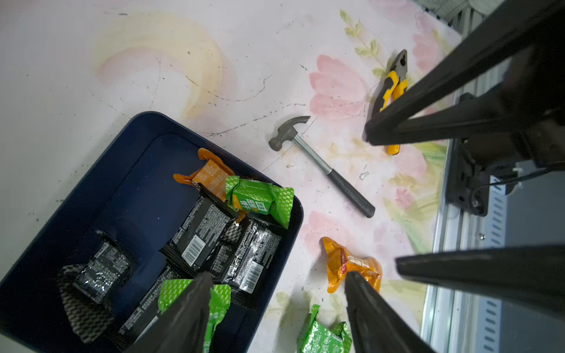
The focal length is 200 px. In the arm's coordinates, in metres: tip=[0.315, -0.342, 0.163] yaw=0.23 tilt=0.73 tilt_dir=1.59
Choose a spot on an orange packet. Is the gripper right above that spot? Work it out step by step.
Orange packet: at (347, 262)
Spot straight below the gripper: (258, 251)
Error right in the image ≈ 0.104 m
Error up in the image ≈ -0.015 m
Image right, in the arm's axes = (cos(yaw), sin(yaw)) = (cos(0.23), sin(0.23)) = (0.974, 0.228)
Image up, in the arm's axes = (-sin(yaw), cos(yaw)) = (-0.228, 0.974)
Move = error right × image right + error up × image up = 0.104 × (0.974, 0.228) + (-0.015) × (-0.228, 0.974) = (0.105, 0.009) m
Goal = tip + move = (0.315, -0.342) + (0.105, 0.009) = (0.420, -0.333) m
Length of the move = √(0.105² + 0.009²) = 0.105 m
Lined up (within 0.02 m)? 0.105 ≥ 0.02, so no
